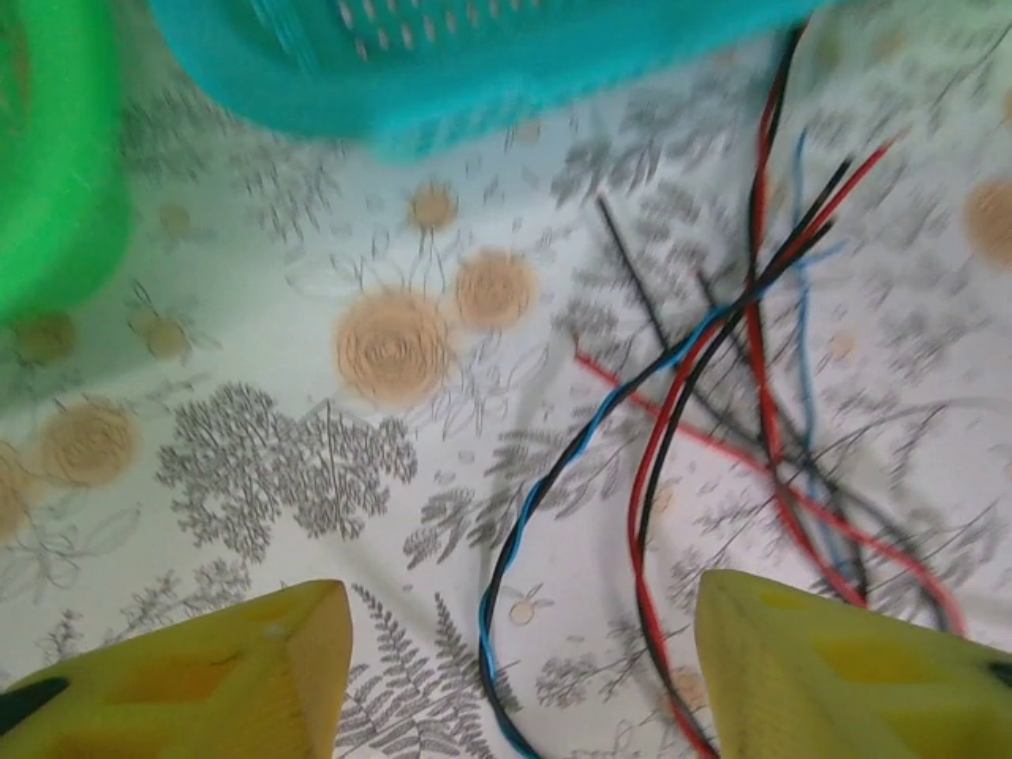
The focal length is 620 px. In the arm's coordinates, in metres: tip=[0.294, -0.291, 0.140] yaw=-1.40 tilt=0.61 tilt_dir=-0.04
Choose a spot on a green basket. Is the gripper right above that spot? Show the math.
Green basket: at (65, 206)
Going straight down, the gripper lands at: (469, 530)
Gap right in the image ~ -0.086 m
Gap up in the image ~ 0.074 m
Image right, in the arm's axes = (cos(yaw), sin(yaw)) = (cos(-1.40), sin(-1.40)) = (0.170, -0.985)
Image up, in the arm's axes = (-sin(yaw), cos(yaw)) = (0.985, 0.170)
Move = gap right * image right + gap up * image up = -0.086 * (0.170, -0.985) + 0.074 * (0.985, 0.170) = (0.058, 0.097) m
Target = tip + move = (0.294, -0.291) + (0.058, 0.097) = (0.352, -0.194) m
Length of the move = sqrt(0.058**2 + 0.097**2) = 0.113 m
Lined up (within 0.02 m)? 0.113 >= 0.02, so no
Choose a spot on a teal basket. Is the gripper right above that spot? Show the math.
Teal basket: at (405, 78)
Going straight down, the gripper lands at: (469, 530)
Gap right in the image ~ -0.019 m
Gap up in the image ~ 0.098 m
Image right, in the arm's axes = (cos(yaw), sin(yaw)) = (cos(-1.40), sin(-1.40)) = (0.170, -0.985)
Image up, in the arm's axes = (-sin(yaw), cos(yaw)) = (0.985, 0.170)
Move = gap right * image right + gap up * image up = -0.019 * (0.170, -0.985) + 0.098 * (0.985, 0.170) = (0.093, 0.035) m
Target = tip + move = (0.294, -0.291) + (0.093, 0.035) = (0.387, -0.256) m
Length of the move = sqrt(0.093**2 + 0.035**2) = 0.099 m
Lined up (within 0.02 m)? 0.099 >= 0.02, so no
